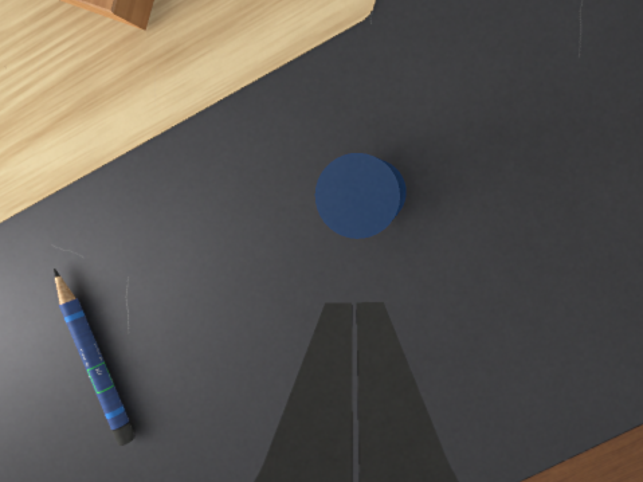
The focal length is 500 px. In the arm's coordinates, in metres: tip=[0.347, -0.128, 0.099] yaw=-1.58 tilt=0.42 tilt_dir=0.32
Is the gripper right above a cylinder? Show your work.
Cylinder: pixel (359, 195)
Where the gripper would land: (396, 236)
Gap right in the image ≈ -0.011 m
Gap up in the image ≈ 0.024 m
Image right, in the arm's axes = (cos(yaw), sin(yaw)) = (cos(-1.58), sin(-1.58)) = (-0.009, -1.000)
Image up, in the arm's axes = (-sin(yaw), cos(yaw)) = (1.000, -0.009)
Move = gap right × image right + gap up × image up = -0.011 × (-0.009, -1.000) + 0.024 × (1.000, -0.009) = (0.024, 0.011) m
New position = tip + move = (0.347, -0.128) + (0.024, 0.011) = (0.371, -0.117) m
Length of the move = √(0.024² + 0.011²) = 0.026 m
Lined up (within 0.02 m)? 0.026 ≥ 0.02, so no
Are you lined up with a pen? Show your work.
Pen: pixel (94, 363)
Where the gripper would land: (396, 236)
Gap right in the image ≈ -0.172 m
Gap up in the image ≈ -0.073 m
Image right, in the arm's axes = (cos(yaw), sin(yaw)) = (cos(-1.58), sin(-1.58)) = (-0.009, -1.000)
Image up, in the arm's axes = (-sin(yaw), cos(yaw)) = (1.000, -0.009)
Move = gap right × image right + gap up × image up = -0.172 × (-0.009, -1.000) + (-0.073) × (1.000, -0.009) = (-0.071, 0.173) m
New position = tip + move = (0.347, -0.128) + (-0.071, 0.173) = (0.276, 0.045) m
Length of the move = √((-0.071)² + 0.173²) = 0.187 m
Lined up (within 0.02 m)? 0.187 ≥ 0.02, so no
